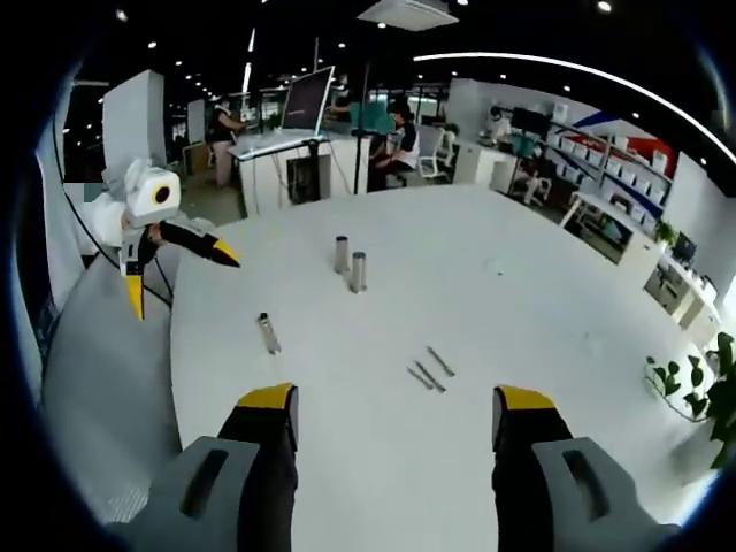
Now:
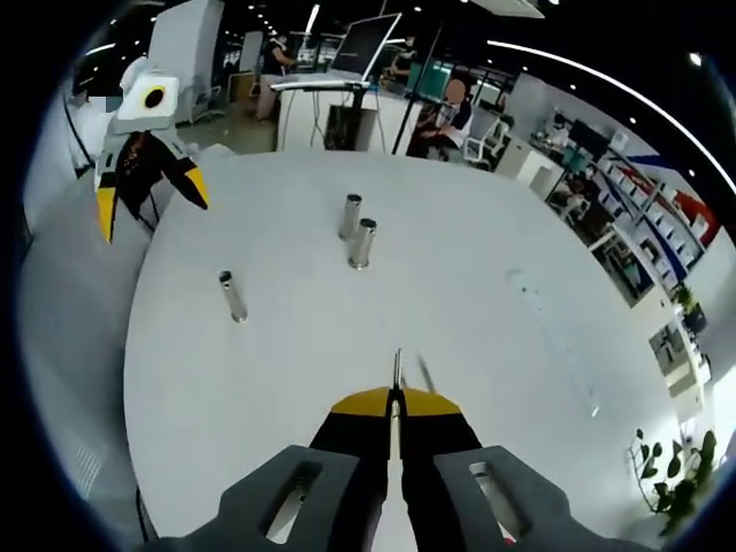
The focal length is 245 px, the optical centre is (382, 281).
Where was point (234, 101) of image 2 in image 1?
[193, 174]
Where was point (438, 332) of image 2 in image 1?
[437, 323]
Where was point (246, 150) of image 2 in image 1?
[221, 219]
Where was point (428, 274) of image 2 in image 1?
[416, 282]
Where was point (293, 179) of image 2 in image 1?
[282, 235]
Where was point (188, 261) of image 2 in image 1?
[214, 319]
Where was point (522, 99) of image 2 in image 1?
[459, 103]
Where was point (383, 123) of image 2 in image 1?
[340, 165]
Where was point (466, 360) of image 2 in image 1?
[466, 338]
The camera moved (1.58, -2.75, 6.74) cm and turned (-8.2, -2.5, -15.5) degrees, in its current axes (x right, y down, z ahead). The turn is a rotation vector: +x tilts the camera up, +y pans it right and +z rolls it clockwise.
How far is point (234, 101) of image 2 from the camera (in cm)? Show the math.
In image 1: (193, 174)
Lens distortion: too large to triangulate
Estimated depth ≈ 293.3 cm
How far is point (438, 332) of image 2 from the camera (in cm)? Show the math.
In image 1: (437, 323)
Lens distortion: small
With the camera's turn undone = (437, 323) rotated by (8.2, 2.5, 15.5) degrees = (439, 303)
Disparity in y = 303 − 332 = -29 px
Pixels from centre = 303 − 281 = 22 px
Depth = (focal length × move down − pixels from centre × move ahead) / disparity = (245 × (-2.75) − 22 × 6.74) / (-29) = (-673.75 − 148.28) / (-29) = -822.03 / (-29) = 28.3 cm
